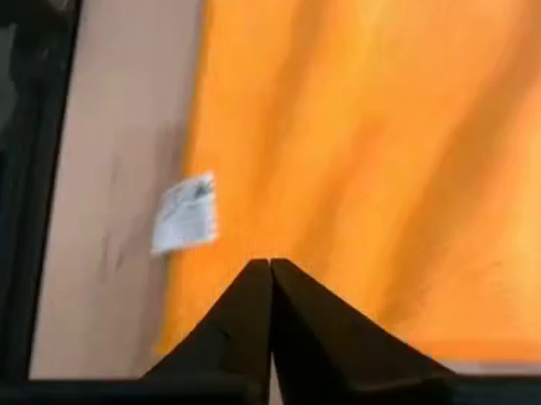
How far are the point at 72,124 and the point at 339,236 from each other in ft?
0.331

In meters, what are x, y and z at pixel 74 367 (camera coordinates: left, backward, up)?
(0.059, -0.140, -0.050)

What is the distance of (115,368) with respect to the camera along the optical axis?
0.138 m

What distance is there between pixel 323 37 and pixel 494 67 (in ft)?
0.175

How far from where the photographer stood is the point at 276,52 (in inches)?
6.42

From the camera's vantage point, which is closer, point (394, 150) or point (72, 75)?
point (394, 150)

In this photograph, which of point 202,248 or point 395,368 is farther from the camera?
point 202,248

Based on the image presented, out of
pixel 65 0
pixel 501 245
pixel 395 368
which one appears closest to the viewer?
pixel 395 368

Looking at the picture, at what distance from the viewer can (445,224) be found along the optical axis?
13.8 cm

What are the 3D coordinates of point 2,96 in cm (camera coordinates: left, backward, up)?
(25.7, -43.6, 10.2)

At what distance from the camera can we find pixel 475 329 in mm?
129

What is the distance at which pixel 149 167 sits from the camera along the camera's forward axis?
0.514 feet

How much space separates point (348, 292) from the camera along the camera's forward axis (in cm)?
13.6

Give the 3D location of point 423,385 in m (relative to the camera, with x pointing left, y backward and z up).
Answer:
(-0.013, -0.042, -0.016)

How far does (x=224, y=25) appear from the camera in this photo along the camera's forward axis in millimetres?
170

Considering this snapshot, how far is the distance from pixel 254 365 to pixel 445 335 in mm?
85

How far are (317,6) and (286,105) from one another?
39 millimetres

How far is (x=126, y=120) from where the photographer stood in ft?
0.536

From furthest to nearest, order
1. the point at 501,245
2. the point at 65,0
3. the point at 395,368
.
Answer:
the point at 65,0 > the point at 501,245 > the point at 395,368

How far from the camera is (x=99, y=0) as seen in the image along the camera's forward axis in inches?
7.15

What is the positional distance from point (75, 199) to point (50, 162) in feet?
0.056

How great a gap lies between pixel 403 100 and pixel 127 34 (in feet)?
0.335
